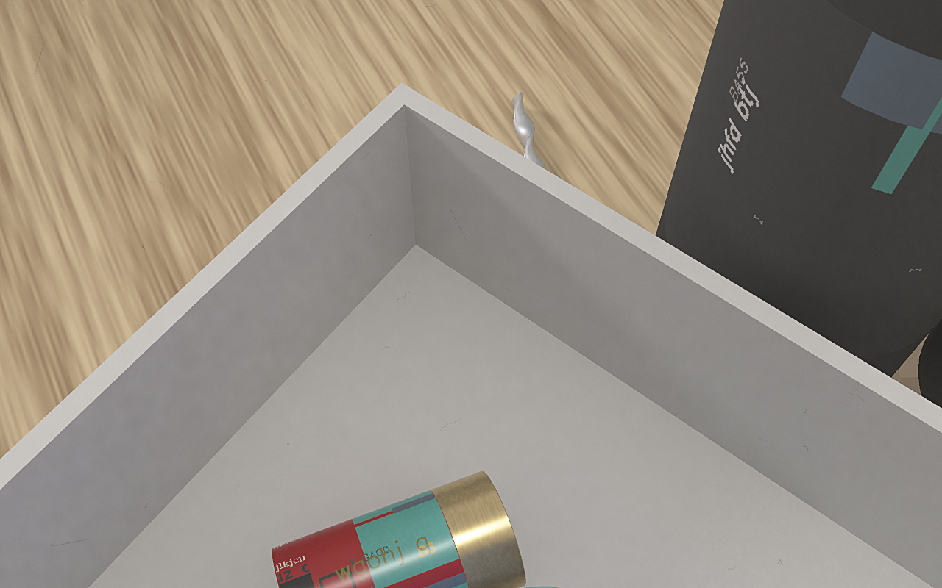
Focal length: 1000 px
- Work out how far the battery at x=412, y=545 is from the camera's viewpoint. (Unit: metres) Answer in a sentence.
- The range from the camera to the battery at x=412, y=545 is 0.257 m.
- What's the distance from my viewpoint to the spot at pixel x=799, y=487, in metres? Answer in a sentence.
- The z-distance from the camera to the spot at pixel x=799, y=487 is 0.293 m.
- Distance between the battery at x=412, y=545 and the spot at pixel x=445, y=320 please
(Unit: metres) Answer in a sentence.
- Measured in 3D, the distance from the battery at x=412, y=545 to the spot at pixel x=445, y=320 is 0.090 m.
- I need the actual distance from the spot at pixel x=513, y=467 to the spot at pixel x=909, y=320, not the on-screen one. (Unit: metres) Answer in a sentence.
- Measured point to point, the spot at pixel x=513, y=467 and the spot at pixel x=909, y=320 are 0.119 m apart.
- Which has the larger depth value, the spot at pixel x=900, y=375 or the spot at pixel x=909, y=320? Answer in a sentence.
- Of the spot at pixel x=900, y=375 and the spot at pixel x=909, y=320, the one sitting further away is the spot at pixel x=900, y=375.
